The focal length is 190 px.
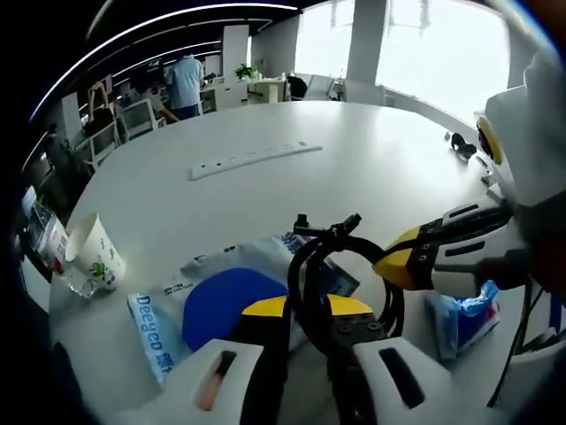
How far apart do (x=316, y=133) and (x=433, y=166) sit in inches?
14.09

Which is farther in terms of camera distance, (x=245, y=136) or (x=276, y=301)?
(x=245, y=136)

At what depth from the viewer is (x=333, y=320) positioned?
7.7 centimetres

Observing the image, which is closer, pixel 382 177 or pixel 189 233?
pixel 189 233

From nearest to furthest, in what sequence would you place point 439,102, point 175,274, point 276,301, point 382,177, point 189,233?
point 276,301 → point 175,274 → point 189,233 → point 382,177 → point 439,102

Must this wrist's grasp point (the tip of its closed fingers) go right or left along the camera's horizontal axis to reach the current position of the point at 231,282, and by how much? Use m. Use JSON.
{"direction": "left", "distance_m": 0.063}

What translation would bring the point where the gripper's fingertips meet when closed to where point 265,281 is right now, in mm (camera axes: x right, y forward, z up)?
(-30, 44, -9)

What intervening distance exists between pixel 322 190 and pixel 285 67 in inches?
195.33

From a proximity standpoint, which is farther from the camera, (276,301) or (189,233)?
(189,233)

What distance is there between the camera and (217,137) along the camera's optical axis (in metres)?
0.447

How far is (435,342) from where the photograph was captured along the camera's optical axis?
126mm

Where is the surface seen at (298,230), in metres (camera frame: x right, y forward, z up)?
(-0.001, 0.151, -0.010)

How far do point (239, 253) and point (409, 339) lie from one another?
20.0 centimetres

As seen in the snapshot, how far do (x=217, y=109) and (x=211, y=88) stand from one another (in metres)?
0.383

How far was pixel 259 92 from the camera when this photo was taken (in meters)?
3.809

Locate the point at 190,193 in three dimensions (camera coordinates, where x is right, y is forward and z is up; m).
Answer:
(-0.183, 0.272, 0.041)

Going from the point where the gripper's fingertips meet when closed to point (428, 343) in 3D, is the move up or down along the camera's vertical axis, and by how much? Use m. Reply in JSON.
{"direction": "down", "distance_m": 0.081}

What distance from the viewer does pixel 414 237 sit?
0.128 metres

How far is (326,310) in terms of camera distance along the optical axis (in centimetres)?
8.9

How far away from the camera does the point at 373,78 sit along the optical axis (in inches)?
77.37

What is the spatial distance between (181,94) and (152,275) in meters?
2.393

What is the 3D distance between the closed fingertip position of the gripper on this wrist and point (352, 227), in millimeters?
70

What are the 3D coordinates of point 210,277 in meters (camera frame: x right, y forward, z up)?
(-0.088, 0.163, -0.059)

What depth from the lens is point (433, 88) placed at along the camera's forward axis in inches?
53.15

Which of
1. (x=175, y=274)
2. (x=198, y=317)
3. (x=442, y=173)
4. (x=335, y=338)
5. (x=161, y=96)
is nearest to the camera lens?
(x=335, y=338)

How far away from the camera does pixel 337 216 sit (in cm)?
25.3

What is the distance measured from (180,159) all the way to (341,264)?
1.342 ft
